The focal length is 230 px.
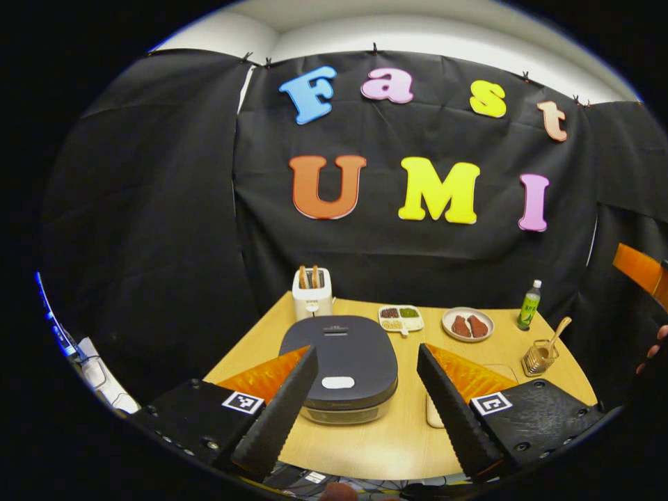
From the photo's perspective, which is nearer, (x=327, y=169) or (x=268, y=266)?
(x=327, y=169)

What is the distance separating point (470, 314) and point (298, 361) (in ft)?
2.578

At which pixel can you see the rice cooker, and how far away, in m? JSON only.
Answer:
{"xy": [342, 365], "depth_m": 0.320}

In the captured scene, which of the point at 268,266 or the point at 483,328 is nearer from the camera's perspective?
the point at 483,328

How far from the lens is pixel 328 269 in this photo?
95.0 cm

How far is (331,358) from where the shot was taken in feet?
1.108

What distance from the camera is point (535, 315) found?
609 mm

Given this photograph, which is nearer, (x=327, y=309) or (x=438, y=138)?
(x=327, y=309)

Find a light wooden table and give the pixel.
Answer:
[378,446]

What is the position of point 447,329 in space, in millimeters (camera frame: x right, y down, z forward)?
(353, 290, 600)

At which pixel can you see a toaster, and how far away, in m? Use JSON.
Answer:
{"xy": [312, 291], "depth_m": 0.632}

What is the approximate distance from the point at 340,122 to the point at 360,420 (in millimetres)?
1079

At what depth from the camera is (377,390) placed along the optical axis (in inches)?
10.28

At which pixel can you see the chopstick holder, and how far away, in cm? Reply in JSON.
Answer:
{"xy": [540, 358], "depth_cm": 32.5}

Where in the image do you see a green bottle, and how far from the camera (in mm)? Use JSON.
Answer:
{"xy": [528, 307], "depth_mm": 523}

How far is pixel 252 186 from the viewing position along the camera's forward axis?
0.901 meters

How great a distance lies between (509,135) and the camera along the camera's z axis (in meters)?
0.590

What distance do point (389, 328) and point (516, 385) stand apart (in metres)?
0.653

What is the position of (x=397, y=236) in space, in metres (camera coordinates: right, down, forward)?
(0.255, -0.063, 0.868)

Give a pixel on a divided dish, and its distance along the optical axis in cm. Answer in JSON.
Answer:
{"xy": [401, 318], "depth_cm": 70.8}

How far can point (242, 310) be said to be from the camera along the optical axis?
99.4cm

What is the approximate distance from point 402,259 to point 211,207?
0.835 metres

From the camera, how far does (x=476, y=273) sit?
2.704 feet
